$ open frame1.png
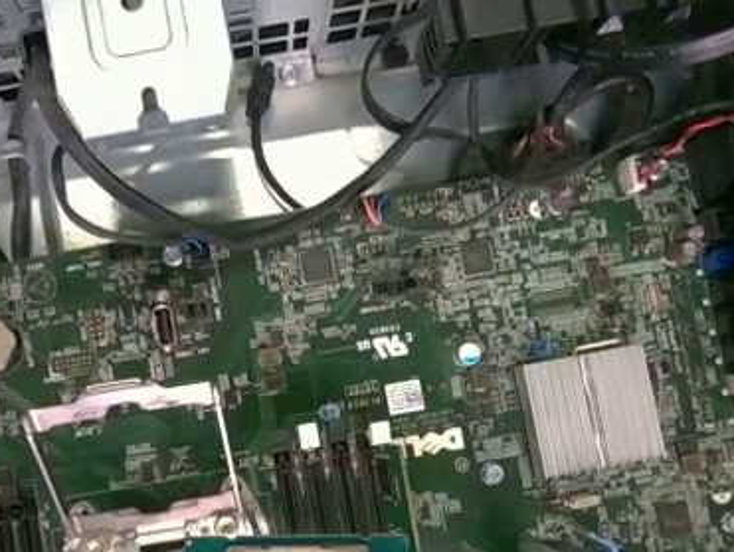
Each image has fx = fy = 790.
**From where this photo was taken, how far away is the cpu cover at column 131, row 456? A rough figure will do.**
270 millimeters.

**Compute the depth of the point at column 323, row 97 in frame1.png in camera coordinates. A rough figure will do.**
316 millimeters.

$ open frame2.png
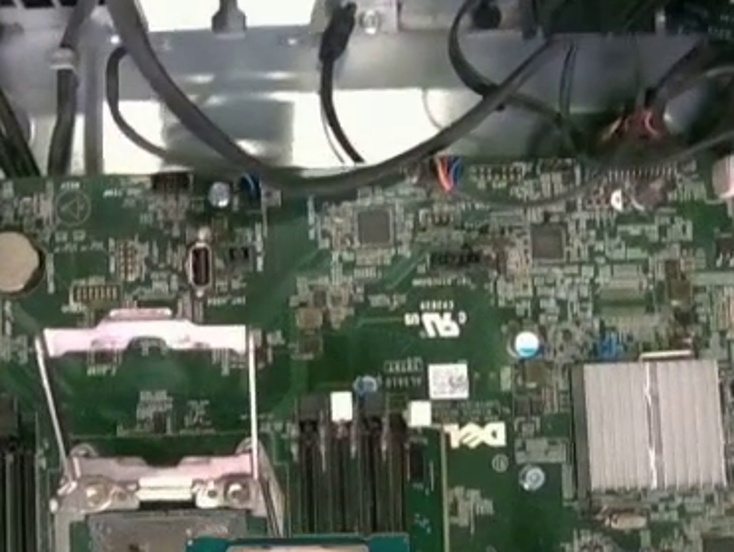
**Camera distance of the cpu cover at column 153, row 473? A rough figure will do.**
242 millimeters.

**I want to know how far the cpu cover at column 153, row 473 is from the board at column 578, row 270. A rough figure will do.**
157 millimeters.

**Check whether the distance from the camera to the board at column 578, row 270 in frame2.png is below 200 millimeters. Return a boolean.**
False

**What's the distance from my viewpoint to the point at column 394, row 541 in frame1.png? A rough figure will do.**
162 millimeters.

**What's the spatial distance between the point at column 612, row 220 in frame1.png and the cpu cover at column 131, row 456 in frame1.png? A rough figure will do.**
196 millimeters.

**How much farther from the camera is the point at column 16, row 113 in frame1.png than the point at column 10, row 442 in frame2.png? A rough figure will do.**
51 millimeters.

